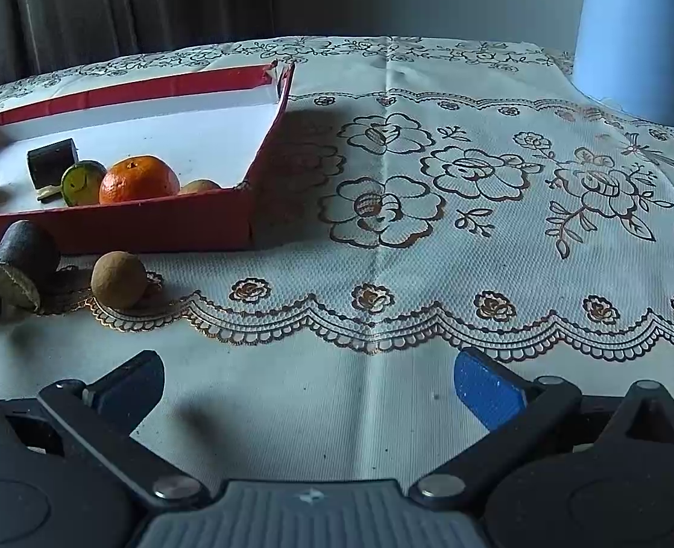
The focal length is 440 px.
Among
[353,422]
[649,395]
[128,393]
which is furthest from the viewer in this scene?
[353,422]

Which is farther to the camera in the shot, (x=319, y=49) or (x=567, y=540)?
(x=319, y=49)

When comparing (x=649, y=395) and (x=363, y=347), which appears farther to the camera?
(x=363, y=347)

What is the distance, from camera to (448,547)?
0.047 metres

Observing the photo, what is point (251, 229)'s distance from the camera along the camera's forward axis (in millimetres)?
226

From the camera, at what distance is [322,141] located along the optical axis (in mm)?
297

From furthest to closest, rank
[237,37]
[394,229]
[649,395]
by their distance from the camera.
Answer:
1. [237,37]
2. [394,229]
3. [649,395]

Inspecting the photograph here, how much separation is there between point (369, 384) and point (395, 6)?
3.646 feet

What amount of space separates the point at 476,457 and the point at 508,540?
0.066ft

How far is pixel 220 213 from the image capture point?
0.653ft

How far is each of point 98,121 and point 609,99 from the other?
479mm

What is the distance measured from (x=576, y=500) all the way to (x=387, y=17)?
1.198 meters

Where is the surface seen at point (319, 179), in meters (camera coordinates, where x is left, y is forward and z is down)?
(0.010, 0.260, -0.055)

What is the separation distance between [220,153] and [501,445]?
10.53 inches

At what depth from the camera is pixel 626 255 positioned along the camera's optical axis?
0.200m

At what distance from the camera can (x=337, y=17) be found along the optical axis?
3.565ft

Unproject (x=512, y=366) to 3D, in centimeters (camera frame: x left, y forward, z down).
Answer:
(-6.6, 15.9, 3.5)

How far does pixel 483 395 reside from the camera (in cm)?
11.6

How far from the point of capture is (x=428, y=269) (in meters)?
0.198

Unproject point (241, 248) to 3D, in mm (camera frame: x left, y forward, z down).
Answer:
(46, 212, -12)

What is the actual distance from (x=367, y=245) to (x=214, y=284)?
0.073 m

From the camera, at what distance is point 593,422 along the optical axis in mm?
80

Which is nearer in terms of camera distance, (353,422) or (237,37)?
(353,422)
